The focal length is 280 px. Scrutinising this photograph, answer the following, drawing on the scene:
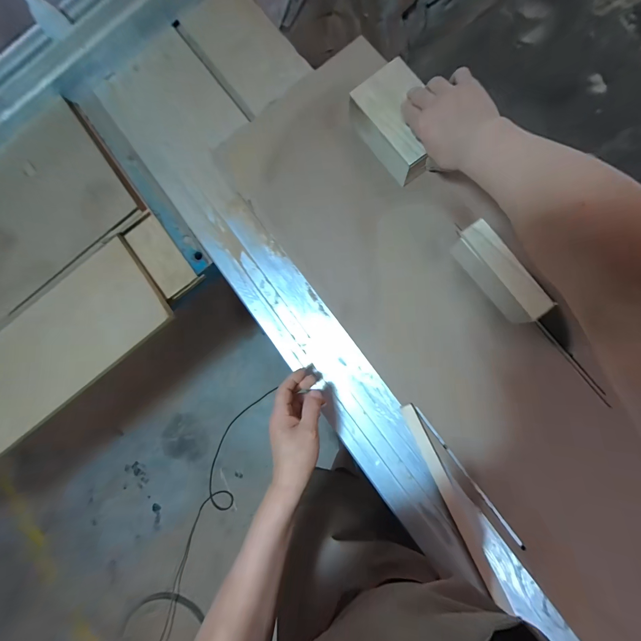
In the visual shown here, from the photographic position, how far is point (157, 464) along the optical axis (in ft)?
4.775

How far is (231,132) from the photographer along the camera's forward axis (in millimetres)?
537

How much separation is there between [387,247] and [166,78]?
0.555 m

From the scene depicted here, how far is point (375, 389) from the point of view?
47.7 centimetres

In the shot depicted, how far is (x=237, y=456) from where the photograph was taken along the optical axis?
1.376 metres

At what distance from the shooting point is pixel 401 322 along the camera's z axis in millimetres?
489

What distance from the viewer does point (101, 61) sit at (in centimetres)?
56.5

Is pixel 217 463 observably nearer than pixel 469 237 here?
No

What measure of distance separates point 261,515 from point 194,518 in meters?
1.381

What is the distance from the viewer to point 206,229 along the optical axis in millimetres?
532

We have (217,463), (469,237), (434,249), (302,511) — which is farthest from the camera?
(217,463)

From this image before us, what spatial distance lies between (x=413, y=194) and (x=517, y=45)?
0.353 meters

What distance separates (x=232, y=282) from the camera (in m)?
0.516

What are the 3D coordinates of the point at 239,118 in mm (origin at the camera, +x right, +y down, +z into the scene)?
(-157, -394, 540)

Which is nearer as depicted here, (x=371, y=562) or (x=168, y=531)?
(x=371, y=562)

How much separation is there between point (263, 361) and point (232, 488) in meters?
0.630

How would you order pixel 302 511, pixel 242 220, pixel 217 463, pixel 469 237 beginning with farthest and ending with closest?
pixel 217 463
pixel 302 511
pixel 242 220
pixel 469 237

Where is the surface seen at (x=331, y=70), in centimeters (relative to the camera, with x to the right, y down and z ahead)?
(2.1, -46.7, 51.9)

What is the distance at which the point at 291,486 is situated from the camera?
36.3 cm

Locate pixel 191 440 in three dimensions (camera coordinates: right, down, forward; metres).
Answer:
(-0.660, 0.615, 1.419)

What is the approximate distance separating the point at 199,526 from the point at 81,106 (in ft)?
5.464

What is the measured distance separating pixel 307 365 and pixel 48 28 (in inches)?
29.33

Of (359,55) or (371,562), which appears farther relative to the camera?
(359,55)
